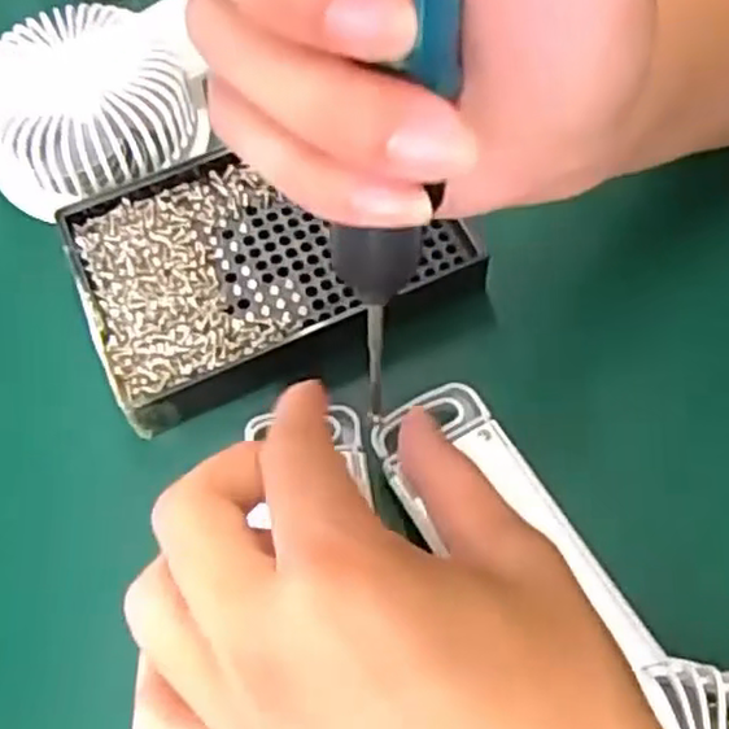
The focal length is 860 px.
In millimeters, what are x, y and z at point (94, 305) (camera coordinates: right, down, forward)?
(-96, -21, 300)

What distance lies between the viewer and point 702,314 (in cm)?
32.1

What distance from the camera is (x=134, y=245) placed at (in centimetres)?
31.6

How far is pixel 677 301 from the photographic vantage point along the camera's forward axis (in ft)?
1.058

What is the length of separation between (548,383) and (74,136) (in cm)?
20.4

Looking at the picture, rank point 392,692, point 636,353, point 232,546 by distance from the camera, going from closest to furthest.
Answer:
point 392,692, point 232,546, point 636,353

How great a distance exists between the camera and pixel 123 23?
34.3cm

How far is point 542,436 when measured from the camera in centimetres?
30.9

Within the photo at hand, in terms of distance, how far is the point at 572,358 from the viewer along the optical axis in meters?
0.320

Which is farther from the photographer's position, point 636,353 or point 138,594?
point 636,353

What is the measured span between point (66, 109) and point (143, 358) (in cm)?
11.3

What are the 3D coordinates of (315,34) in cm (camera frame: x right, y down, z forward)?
(-0.8, -5.5, 14.1)

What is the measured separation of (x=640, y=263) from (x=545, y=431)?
75 mm

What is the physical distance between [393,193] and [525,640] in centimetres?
9.4

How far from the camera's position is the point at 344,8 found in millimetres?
138

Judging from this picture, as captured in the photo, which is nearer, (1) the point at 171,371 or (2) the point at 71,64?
(1) the point at 171,371

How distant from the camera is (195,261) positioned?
0.315m

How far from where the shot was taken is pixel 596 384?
1.038ft

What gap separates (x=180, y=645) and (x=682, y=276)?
0.747 feet

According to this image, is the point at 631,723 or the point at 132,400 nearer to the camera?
the point at 631,723

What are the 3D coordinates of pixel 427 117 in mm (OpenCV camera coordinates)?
(11, -44, 153)

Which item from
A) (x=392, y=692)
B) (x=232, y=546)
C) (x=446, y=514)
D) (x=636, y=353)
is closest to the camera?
(x=392, y=692)

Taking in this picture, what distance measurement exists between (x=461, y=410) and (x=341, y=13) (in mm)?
165
